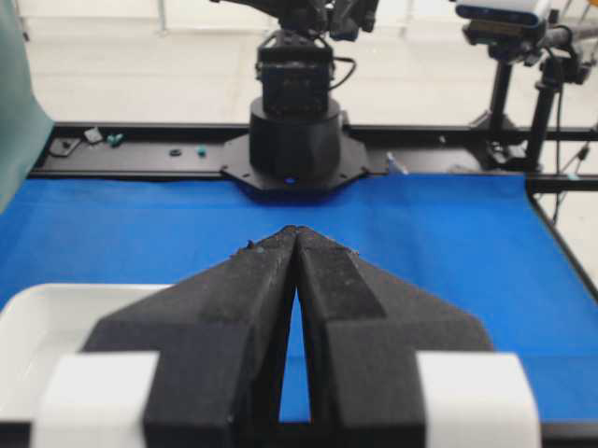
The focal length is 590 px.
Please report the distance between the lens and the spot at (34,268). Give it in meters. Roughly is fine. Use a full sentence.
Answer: The distance from the camera to the spot at (34,268) is 0.65 meters.
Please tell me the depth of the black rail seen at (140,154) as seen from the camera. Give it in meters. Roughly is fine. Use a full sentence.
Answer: Along the camera's viewing axis, the black rail seen at (140,154) is 0.89 meters out.
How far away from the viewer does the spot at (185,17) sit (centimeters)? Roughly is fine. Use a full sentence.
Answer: From the viewpoint of this photo, the spot at (185,17) is 399 centimeters away.
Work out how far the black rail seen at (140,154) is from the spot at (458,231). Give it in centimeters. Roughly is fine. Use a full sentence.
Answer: The distance separating the black rail seen at (140,154) and the spot at (458,231) is roughly 48 centimeters.
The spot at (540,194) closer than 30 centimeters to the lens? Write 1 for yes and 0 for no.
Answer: 0
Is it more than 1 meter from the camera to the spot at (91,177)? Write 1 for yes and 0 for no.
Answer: 0
